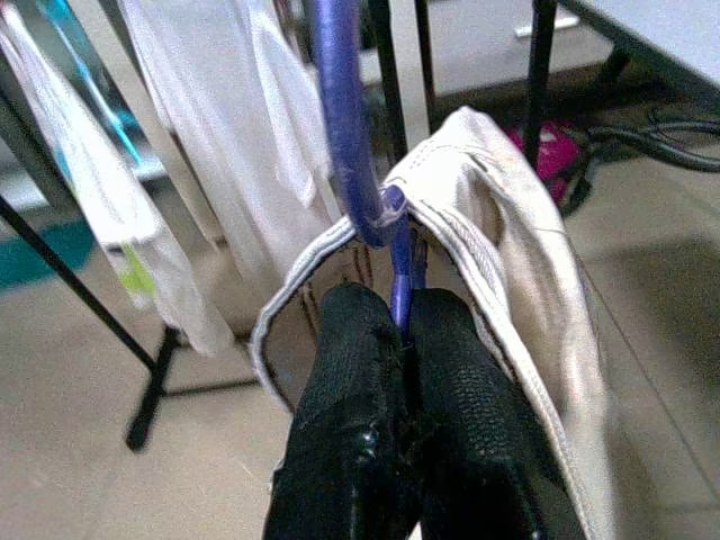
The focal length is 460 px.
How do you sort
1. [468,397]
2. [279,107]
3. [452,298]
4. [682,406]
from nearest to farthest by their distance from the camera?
1. [468,397]
2. [452,298]
3. [279,107]
4. [682,406]

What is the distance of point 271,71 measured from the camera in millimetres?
534

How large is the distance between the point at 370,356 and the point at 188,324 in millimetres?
742

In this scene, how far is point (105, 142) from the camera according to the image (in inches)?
23.03

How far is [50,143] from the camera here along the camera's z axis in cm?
57.4

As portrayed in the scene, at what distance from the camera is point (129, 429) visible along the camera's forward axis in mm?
935

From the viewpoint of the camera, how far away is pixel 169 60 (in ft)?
2.18

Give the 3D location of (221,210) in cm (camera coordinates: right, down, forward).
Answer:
(-25.3, -10.1, 82.9)

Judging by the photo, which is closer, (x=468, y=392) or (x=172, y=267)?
(x=468, y=392)

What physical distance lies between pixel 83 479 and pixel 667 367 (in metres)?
1.16

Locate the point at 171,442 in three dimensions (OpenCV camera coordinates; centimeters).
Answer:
(-37.9, 35.6, 91.0)

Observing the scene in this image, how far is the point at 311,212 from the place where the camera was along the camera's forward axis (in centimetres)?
67.4

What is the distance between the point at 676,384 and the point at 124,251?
973 mm

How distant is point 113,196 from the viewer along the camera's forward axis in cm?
60.8

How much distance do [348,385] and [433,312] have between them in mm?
27

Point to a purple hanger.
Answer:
(343,125)

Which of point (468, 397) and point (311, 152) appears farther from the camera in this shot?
point (311, 152)

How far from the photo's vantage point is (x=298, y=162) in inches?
23.22
